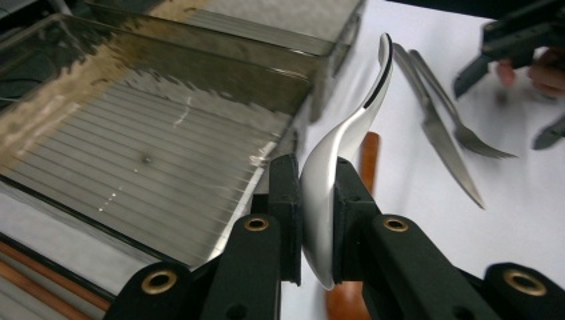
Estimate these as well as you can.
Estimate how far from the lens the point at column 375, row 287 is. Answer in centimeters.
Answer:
6.9cm
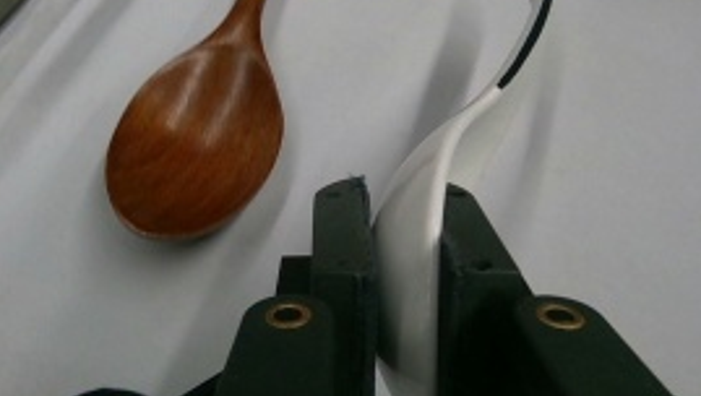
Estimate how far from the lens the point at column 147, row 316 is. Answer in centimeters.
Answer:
13.7cm
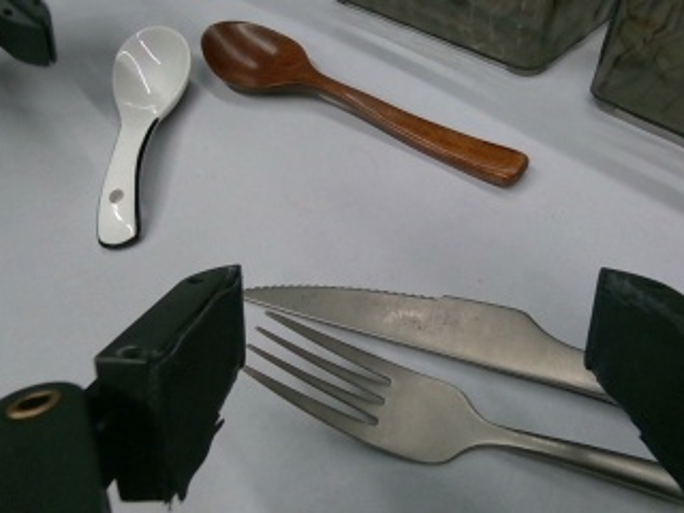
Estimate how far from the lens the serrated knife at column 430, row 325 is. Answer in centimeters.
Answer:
14.0cm
